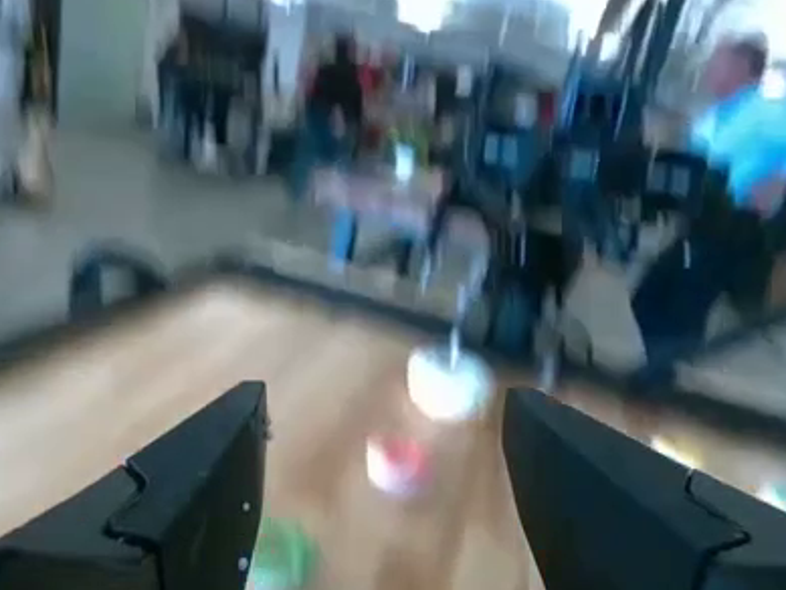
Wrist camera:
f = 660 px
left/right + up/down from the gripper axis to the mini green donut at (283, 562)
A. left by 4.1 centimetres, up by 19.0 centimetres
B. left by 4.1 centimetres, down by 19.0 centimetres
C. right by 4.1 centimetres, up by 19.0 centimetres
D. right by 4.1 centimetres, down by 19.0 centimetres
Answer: B. left by 4.1 centimetres, down by 19.0 centimetres
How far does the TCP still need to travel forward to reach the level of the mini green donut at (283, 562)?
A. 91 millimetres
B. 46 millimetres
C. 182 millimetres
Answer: C. 182 millimetres
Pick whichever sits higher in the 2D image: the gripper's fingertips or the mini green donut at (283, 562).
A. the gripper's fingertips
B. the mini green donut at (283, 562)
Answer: A. the gripper's fingertips
